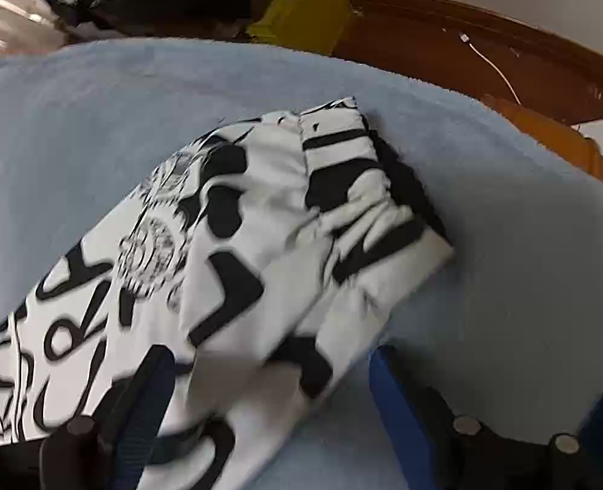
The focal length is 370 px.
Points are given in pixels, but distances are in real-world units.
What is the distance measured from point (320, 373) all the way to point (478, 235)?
77 mm

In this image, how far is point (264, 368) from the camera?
0.118 m

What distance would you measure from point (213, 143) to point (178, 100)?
68mm

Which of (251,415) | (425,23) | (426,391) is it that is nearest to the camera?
(426,391)

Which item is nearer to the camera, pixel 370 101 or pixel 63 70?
pixel 370 101

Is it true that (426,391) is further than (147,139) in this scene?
No

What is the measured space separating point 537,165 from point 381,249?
0.083 meters

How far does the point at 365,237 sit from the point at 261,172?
4.9 cm

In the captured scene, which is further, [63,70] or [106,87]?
[63,70]

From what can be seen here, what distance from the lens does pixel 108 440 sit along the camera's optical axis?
0.215ft

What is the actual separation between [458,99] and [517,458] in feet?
0.490

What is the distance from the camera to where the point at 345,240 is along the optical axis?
4.99 inches

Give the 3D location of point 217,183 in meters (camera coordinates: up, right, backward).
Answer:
(0.024, -0.032, -0.140)

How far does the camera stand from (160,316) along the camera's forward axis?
130 mm

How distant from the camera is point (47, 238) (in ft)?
0.751

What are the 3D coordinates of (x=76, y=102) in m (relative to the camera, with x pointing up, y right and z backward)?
(0.121, -0.184, -0.251)

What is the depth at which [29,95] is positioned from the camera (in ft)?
0.967

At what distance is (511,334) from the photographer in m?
0.115

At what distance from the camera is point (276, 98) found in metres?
0.182

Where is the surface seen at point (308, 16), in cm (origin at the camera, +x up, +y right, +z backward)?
(50.0, 2.3, -70.6)

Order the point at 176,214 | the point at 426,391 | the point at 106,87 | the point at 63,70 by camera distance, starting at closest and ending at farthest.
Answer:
the point at 426,391 → the point at 176,214 → the point at 106,87 → the point at 63,70

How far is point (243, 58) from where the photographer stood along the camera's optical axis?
0.203m

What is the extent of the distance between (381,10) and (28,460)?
1.004 metres
